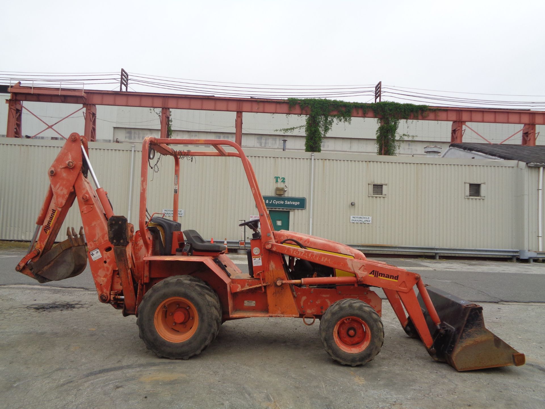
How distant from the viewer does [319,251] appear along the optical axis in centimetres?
460

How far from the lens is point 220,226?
1675 centimetres

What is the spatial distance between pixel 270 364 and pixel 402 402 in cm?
144

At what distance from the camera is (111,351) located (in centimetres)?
455

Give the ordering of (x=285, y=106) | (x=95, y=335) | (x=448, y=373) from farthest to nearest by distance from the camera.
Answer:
(x=285, y=106), (x=95, y=335), (x=448, y=373)

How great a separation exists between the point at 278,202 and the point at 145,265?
12517 mm

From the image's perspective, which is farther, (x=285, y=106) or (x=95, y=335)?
(x=285, y=106)

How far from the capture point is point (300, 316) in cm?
464

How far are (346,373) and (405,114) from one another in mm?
19249

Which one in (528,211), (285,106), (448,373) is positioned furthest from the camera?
(285,106)

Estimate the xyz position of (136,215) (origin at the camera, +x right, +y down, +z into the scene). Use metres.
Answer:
(-5.90, 0.46, 17.22)

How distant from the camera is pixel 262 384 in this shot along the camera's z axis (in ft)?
12.3

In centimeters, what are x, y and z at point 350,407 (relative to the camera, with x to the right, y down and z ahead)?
(66, 173, 337)

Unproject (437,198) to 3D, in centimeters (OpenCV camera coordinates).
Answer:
(714, -25, 1709)

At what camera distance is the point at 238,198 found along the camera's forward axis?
1683cm

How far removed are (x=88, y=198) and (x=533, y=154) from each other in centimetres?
2072

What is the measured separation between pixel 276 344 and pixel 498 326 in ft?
12.3

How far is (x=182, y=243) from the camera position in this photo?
4.99 m

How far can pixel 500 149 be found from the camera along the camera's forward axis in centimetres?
2064

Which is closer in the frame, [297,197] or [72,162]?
[72,162]

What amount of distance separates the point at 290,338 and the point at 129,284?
2.22m

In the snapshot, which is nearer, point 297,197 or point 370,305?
point 370,305

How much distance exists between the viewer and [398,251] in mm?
16797
